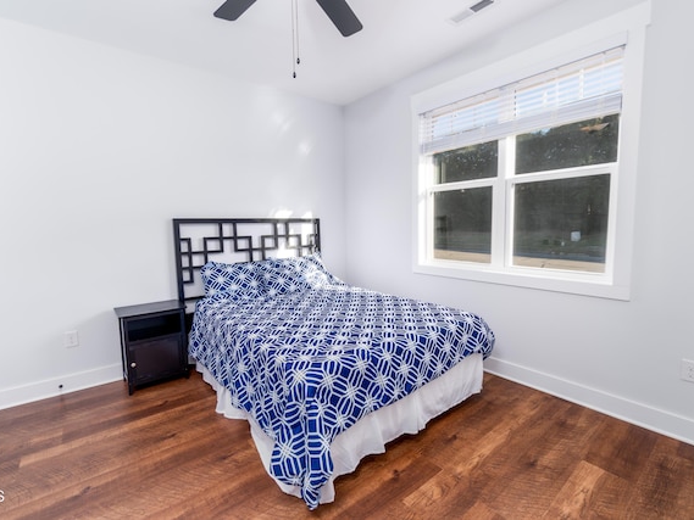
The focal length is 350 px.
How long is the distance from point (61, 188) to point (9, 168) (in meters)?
0.29

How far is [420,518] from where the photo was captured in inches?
56.8

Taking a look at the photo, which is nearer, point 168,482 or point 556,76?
point 168,482

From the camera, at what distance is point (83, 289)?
269cm

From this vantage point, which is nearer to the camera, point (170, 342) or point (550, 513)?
point (550, 513)

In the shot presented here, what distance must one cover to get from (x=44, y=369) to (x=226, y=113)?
2.52 m

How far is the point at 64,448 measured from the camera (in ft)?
6.46

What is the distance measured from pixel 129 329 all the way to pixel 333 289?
1638 mm

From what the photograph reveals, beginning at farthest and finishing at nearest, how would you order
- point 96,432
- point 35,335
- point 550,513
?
point 35,335 → point 96,432 → point 550,513

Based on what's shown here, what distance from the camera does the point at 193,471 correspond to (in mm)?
1757

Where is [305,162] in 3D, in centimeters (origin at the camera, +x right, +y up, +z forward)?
(-45, 107, 381)

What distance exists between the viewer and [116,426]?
217 cm

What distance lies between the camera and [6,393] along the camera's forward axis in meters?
2.44

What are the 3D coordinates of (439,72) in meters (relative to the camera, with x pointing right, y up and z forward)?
(0.81, 1.63, 2.98)

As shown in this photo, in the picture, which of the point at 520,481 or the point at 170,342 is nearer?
the point at 520,481

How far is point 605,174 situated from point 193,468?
9.74 ft

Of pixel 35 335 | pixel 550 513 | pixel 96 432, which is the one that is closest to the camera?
pixel 550 513

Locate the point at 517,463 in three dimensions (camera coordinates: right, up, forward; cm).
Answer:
(88, -104, 175)

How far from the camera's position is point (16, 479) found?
68.5 inches

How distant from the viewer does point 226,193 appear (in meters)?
3.30

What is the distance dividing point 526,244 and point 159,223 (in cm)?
301

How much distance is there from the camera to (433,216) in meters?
3.34

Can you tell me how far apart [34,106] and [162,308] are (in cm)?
165
